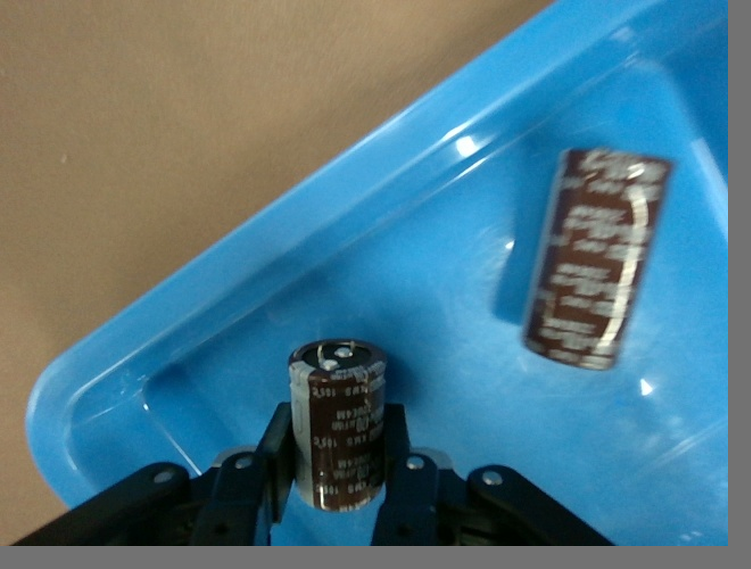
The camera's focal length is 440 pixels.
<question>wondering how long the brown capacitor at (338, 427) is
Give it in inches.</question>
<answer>2.0 inches</answer>
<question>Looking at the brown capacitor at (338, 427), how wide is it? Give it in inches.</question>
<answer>1.1 inches</answer>
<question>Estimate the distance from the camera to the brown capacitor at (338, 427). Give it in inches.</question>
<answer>5.0 inches</answer>
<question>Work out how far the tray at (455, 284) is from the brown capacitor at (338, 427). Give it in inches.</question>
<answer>2.4 inches</answer>
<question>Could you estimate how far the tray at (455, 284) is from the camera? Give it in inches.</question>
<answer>6.0 inches</answer>
